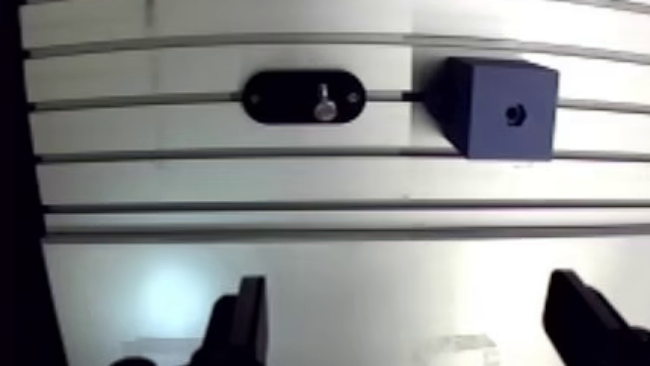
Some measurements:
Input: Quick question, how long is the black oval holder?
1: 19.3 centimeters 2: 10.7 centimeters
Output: 2
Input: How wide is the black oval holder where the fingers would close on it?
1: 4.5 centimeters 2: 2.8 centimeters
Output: 1
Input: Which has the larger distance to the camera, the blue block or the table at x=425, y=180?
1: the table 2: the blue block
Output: 1
